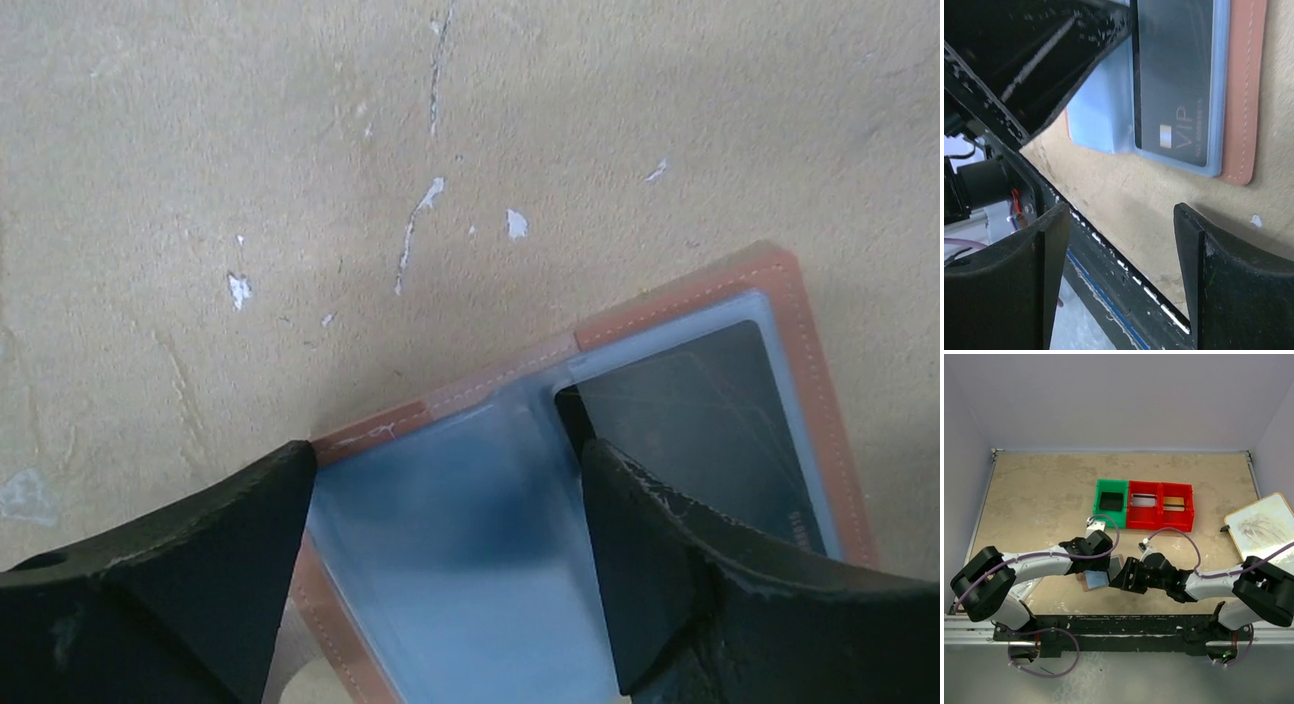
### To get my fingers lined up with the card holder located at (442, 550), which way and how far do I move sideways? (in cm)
left: 0.2 cm

